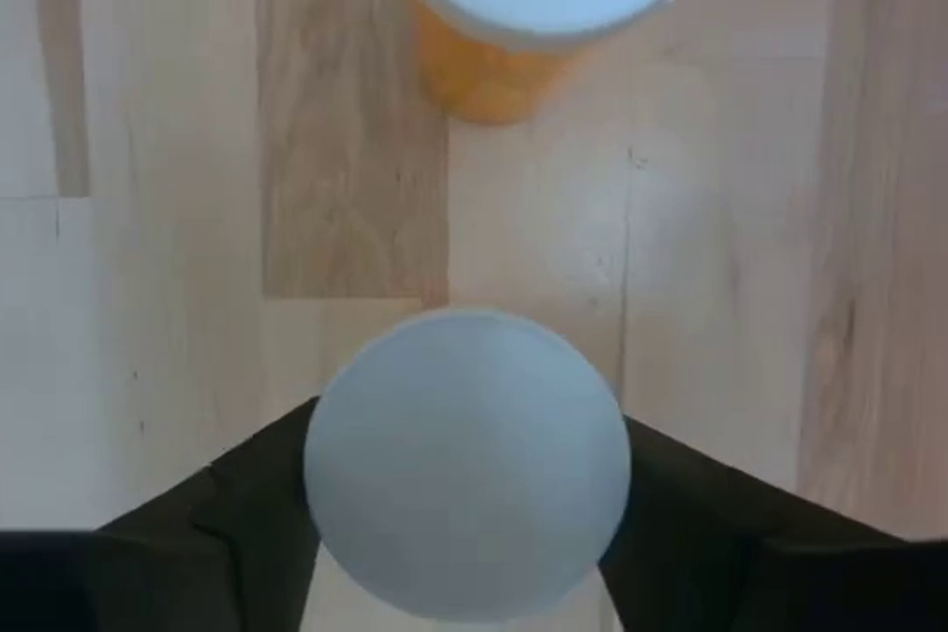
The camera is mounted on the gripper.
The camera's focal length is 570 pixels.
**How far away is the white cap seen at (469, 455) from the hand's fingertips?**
3.1cm

